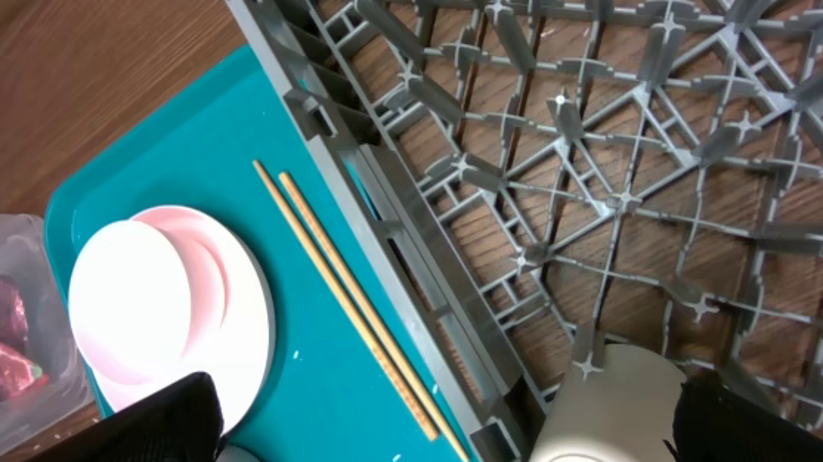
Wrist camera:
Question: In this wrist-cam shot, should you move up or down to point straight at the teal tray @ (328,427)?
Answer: down

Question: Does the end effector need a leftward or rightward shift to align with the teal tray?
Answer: left

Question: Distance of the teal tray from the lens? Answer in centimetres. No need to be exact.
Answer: 35

